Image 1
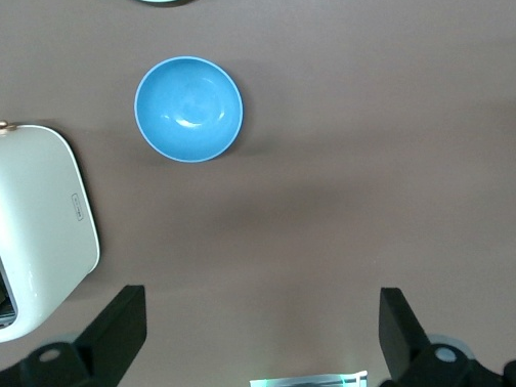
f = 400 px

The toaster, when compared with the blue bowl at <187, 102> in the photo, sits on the left.
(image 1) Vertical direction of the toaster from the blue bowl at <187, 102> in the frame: down
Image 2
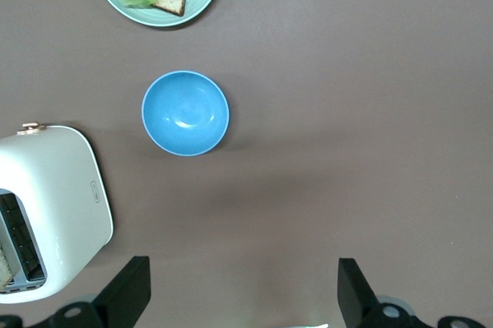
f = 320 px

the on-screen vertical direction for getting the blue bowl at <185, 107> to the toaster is down
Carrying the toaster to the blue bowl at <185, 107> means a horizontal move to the right in the frame.
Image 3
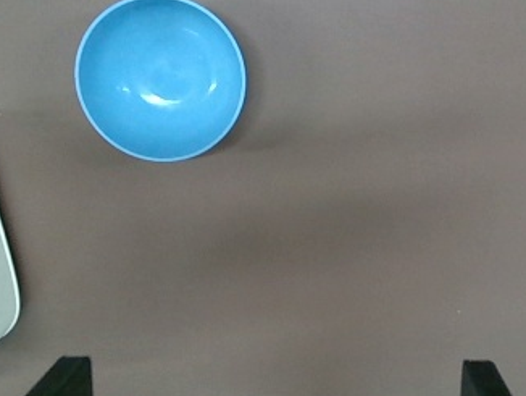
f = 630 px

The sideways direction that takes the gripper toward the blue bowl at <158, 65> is left.
